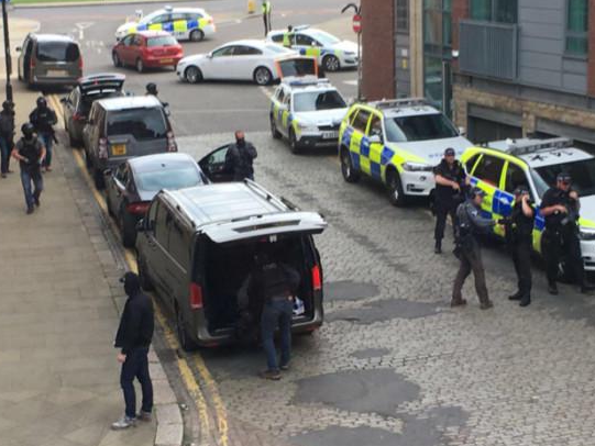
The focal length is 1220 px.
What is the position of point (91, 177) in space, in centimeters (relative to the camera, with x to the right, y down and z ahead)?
(-450, -100, 2678)

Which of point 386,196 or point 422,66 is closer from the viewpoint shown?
point 386,196

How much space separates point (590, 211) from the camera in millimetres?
17322

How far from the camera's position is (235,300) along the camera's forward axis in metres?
14.3

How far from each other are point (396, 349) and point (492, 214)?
513cm

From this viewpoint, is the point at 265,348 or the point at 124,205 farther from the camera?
the point at 124,205

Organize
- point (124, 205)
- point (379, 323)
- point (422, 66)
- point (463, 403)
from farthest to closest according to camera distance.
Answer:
point (422, 66)
point (124, 205)
point (379, 323)
point (463, 403)

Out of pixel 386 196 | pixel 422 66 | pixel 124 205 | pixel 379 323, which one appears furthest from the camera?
pixel 422 66

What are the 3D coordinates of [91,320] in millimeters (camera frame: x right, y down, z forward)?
(-2720, 1287, 16197)

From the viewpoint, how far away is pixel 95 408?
42.2 feet

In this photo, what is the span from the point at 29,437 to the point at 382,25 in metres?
21.7

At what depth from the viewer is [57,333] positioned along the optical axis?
616 inches

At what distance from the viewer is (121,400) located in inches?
513

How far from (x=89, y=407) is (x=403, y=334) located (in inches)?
166

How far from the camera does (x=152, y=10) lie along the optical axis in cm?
6846

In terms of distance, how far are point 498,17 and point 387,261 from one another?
927 centimetres

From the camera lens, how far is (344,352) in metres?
14.6

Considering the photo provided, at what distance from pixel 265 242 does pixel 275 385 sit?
64.2 inches

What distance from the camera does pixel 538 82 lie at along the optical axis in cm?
2431

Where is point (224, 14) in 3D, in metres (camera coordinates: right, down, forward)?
(-3.92, -11.25, 66.02)

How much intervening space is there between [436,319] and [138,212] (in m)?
6.04

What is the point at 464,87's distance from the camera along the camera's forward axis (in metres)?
27.3

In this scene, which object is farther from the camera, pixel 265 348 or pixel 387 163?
pixel 387 163
